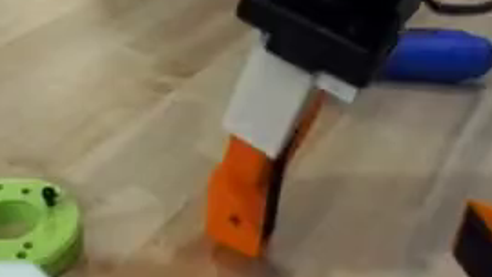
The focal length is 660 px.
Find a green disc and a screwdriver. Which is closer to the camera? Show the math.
Green disc: at (11, 221), depth ≈ 43.4 cm
Screwdriver: at (438, 55), depth ≈ 57.9 cm
Compare the depths: 43.4 < 57.9
Closer: green disc
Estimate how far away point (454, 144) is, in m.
0.524
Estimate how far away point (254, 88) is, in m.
0.318
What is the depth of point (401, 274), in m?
0.411
